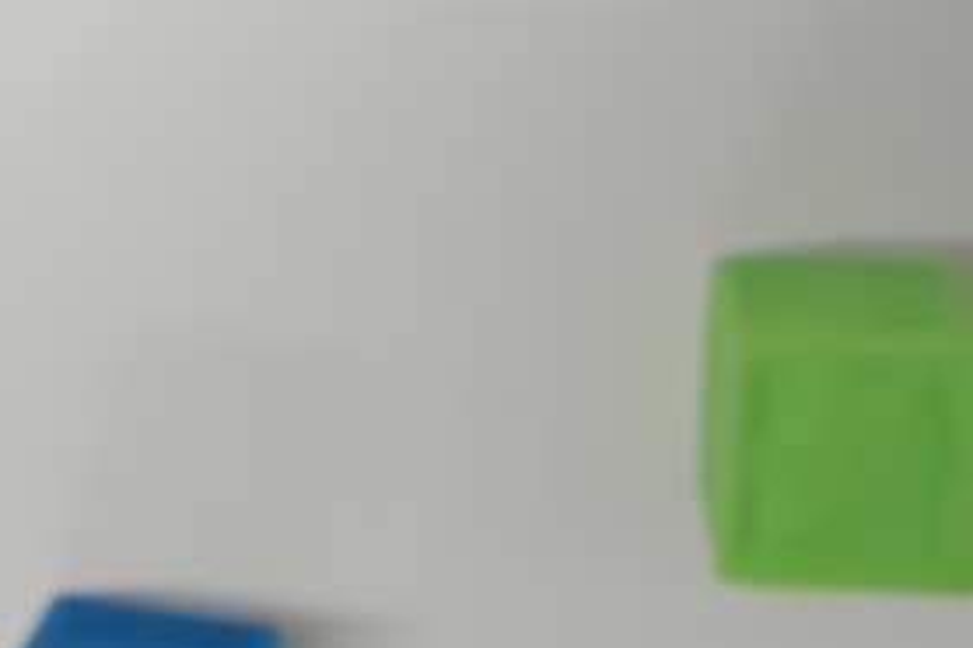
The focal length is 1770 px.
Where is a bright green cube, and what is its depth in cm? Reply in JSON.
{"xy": [852, 362], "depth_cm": 35.3}
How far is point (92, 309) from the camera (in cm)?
39.9
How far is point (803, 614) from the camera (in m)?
0.416
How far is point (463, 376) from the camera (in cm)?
40.2
